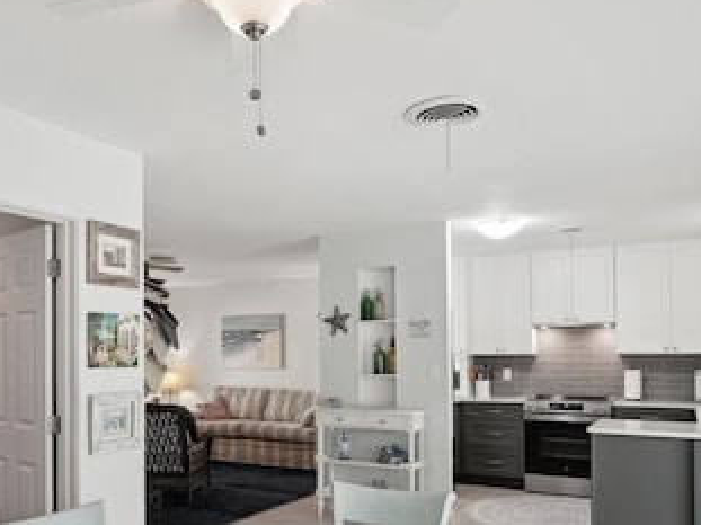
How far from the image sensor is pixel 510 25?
2.47 metres

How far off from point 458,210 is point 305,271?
12.3ft

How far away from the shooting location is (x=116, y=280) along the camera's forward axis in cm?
344

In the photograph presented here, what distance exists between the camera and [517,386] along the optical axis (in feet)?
25.2

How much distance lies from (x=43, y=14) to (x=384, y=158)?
218cm

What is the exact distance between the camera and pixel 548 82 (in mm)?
2996

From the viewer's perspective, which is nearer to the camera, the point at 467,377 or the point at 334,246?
the point at 334,246

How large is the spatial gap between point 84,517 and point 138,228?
6.62 ft

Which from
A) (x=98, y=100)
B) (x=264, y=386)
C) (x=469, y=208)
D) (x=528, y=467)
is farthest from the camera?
(x=264, y=386)

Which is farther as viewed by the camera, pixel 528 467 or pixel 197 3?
pixel 528 467

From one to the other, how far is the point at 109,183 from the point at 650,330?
17.7 feet

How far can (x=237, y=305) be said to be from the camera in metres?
9.49

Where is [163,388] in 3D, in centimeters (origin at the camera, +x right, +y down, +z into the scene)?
(-267, 180, 938)

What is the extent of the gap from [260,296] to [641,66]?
22.9 ft

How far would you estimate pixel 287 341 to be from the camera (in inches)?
356

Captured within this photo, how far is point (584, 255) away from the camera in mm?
7246

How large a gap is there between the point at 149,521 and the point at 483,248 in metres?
4.27

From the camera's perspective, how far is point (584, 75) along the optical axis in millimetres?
2948

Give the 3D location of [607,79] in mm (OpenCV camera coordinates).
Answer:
(979, -697, 3010)

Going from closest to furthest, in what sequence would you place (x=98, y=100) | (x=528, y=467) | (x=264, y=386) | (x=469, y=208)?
(x=98, y=100)
(x=469, y=208)
(x=528, y=467)
(x=264, y=386)

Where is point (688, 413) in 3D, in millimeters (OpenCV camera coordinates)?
(2972, 1393, 6620)

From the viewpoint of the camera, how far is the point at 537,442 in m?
6.79

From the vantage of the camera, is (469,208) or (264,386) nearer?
(469,208)
